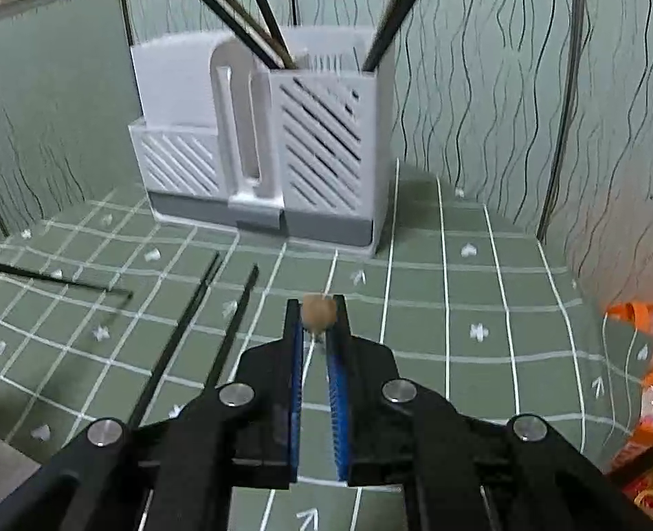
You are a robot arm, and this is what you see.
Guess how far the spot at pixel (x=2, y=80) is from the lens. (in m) 0.562
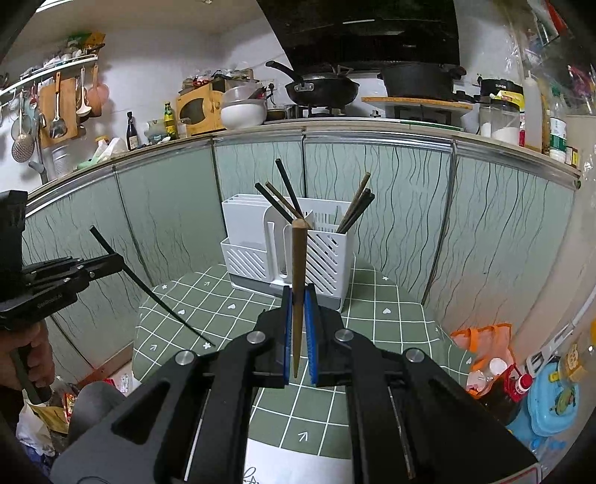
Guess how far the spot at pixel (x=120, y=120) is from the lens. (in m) 0.876
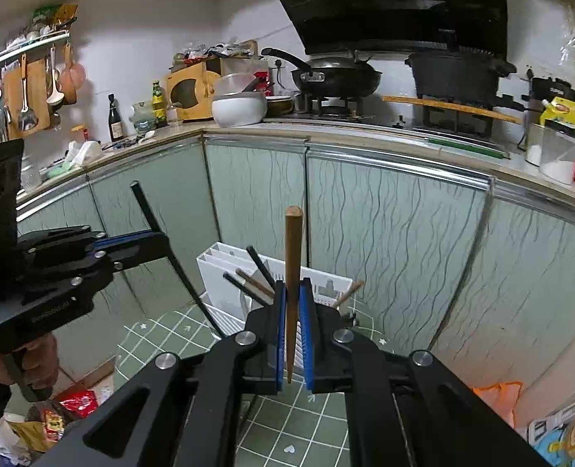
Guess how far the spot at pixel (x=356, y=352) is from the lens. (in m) 0.072
